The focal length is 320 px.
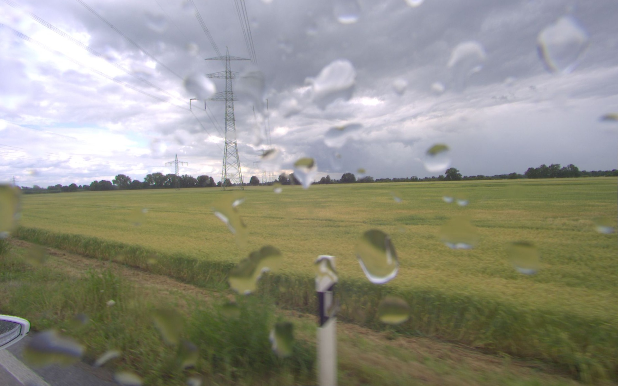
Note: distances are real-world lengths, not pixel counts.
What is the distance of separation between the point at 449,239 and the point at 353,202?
1144 inches

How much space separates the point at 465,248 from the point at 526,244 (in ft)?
7.79

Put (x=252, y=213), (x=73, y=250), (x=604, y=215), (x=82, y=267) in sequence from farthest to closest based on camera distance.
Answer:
(x=252, y=213) > (x=604, y=215) > (x=73, y=250) > (x=82, y=267)

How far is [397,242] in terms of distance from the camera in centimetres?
1179

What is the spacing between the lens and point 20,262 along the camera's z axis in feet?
25.1

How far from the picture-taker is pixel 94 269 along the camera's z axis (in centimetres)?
958

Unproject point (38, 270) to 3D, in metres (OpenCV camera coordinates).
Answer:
(-5.58, 1.42, 6.51)

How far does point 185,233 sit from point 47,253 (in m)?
5.13

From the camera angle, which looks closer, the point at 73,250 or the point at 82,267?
the point at 82,267

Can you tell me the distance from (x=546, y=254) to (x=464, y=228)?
5.67 metres

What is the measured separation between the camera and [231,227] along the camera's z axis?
17319 millimetres

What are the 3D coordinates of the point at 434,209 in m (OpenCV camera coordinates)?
(10.89, 0.87, 27.54)

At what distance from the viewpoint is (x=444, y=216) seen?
21208 mm

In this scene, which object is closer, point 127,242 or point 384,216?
point 127,242

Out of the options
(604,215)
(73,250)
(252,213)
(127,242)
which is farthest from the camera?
(252,213)

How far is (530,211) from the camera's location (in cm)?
2350

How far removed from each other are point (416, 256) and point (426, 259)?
470mm

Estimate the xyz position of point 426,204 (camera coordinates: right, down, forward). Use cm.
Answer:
(1262, 57, 3425)

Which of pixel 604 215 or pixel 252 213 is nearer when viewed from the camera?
pixel 604 215

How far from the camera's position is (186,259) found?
9.03 metres

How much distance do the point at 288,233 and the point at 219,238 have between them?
3.29m

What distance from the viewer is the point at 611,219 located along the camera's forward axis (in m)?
17.2

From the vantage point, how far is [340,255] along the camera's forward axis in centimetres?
968
